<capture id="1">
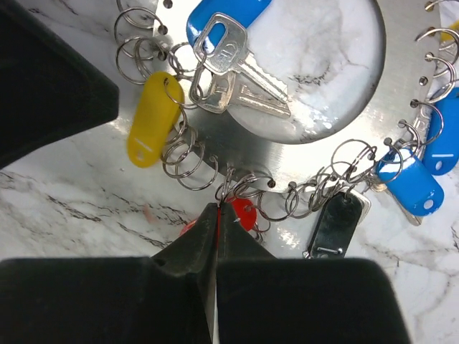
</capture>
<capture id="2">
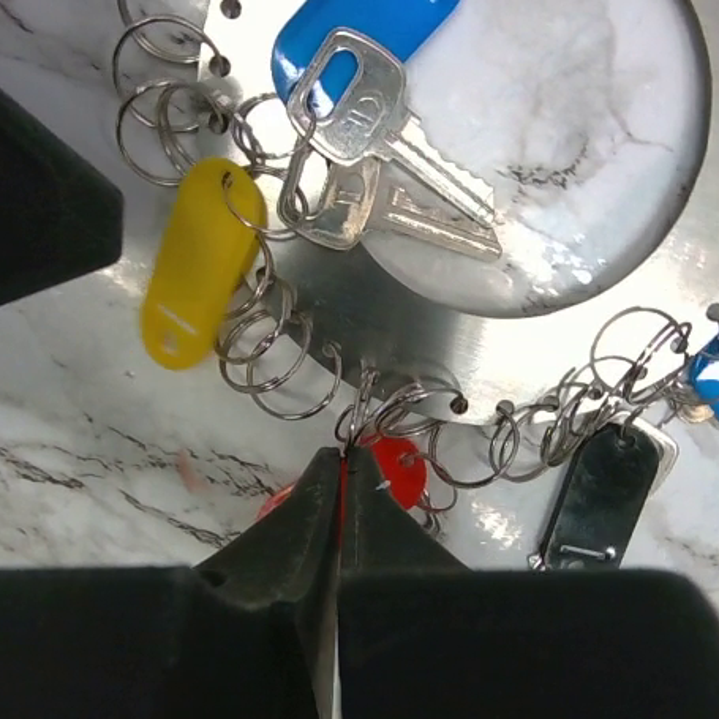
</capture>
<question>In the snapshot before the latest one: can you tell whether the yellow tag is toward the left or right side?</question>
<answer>Left.</answer>
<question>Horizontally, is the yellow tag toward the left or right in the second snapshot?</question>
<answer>Left.</answer>
